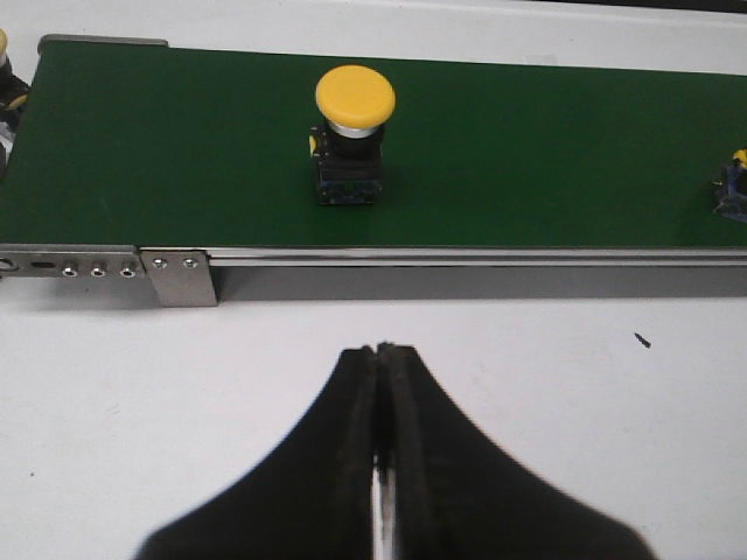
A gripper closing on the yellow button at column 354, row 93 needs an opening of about 0.038 metres.
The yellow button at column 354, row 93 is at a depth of 0.275 metres.
